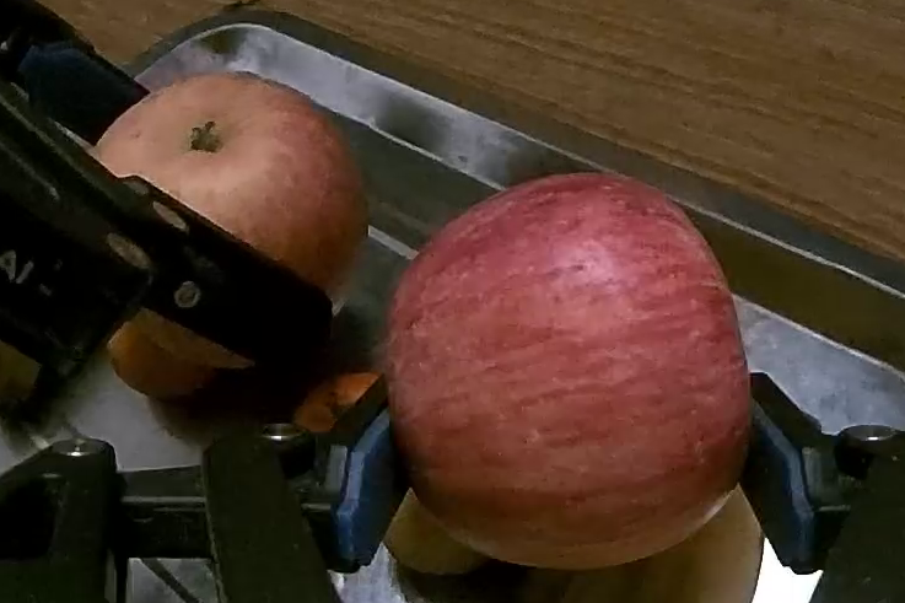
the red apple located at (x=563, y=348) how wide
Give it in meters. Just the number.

0.045

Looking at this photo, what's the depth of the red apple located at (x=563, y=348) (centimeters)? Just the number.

10.5

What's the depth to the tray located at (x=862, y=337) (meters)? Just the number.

0.215

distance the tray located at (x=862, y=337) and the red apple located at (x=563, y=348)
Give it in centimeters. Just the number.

13.2

